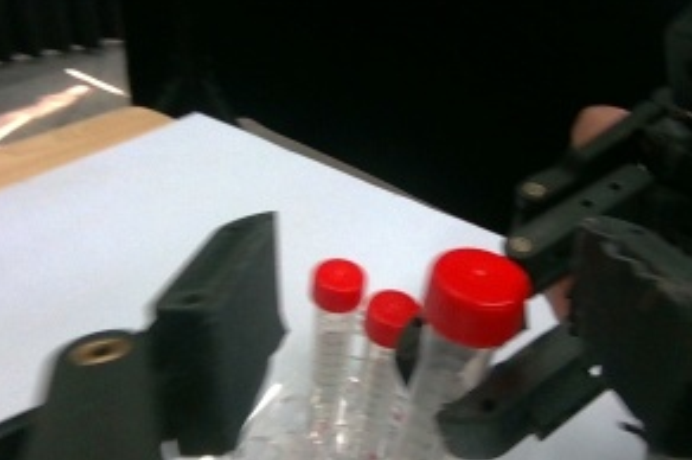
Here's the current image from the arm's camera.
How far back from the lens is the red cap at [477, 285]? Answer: 10.3 cm
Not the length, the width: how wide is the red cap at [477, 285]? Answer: 1.9 cm
